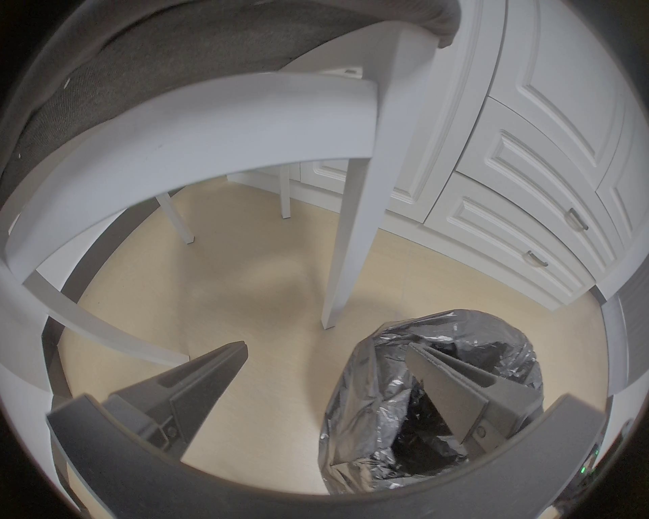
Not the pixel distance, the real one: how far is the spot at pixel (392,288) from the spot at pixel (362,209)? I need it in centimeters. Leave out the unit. 37.4
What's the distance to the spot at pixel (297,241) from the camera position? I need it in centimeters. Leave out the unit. 50.8
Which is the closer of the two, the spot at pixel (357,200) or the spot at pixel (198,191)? spot at pixel (357,200)
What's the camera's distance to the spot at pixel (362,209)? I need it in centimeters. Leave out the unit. 11.4
